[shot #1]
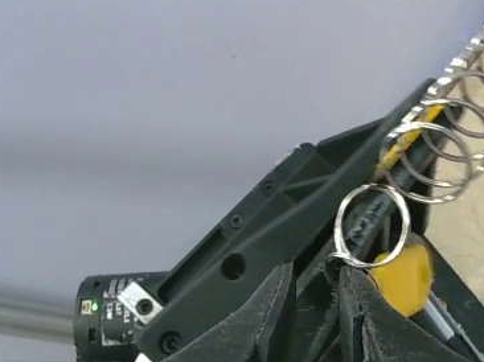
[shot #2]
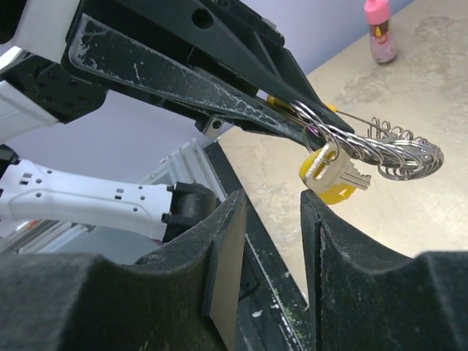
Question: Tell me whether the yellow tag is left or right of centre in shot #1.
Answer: right

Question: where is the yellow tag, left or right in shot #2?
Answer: right

